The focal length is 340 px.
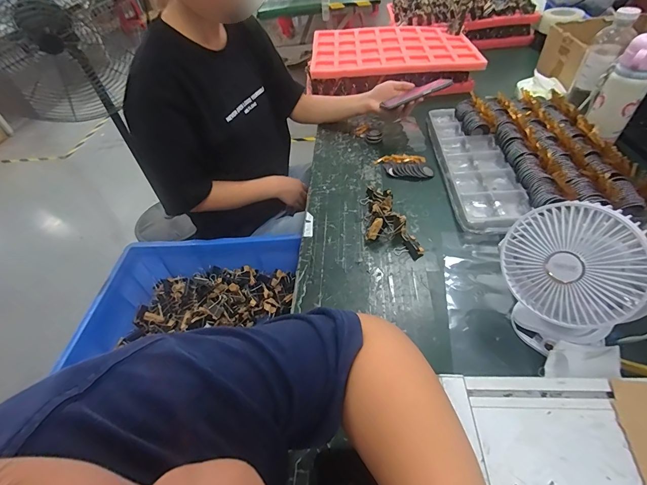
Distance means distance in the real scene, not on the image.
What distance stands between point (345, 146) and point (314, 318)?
65.6cm

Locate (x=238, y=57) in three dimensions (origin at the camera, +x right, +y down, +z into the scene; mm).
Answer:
(-194, -421, 764)

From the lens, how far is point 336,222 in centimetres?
66.9

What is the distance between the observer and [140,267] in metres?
0.779

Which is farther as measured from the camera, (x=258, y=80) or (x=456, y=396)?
(x=258, y=80)

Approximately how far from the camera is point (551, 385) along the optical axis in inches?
11.47

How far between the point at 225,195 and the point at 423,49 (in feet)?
2.522

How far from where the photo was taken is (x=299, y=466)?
387mm

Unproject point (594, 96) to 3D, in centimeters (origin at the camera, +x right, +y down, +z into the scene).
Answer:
(58.6, -31.6, 72.6)

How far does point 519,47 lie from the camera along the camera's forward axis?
4.056 feet

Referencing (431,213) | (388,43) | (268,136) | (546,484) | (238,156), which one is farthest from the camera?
(388,43)

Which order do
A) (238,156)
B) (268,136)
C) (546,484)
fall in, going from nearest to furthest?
(546,484)
(238,156)
(268,136)

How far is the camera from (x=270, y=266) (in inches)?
31.65

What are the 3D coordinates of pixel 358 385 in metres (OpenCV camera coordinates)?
(0.028, 0.114, 0.268)

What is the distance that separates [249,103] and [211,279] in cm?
42.7

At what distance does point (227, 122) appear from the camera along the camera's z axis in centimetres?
74.0

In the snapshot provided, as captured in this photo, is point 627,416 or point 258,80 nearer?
point 627,416

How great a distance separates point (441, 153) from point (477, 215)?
0.209 meters

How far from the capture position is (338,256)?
609mm

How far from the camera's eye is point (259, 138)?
0.830m

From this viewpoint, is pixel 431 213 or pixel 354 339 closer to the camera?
pixel 354 339

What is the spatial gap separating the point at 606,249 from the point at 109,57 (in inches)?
65.17

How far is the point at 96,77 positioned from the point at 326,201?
1152mm
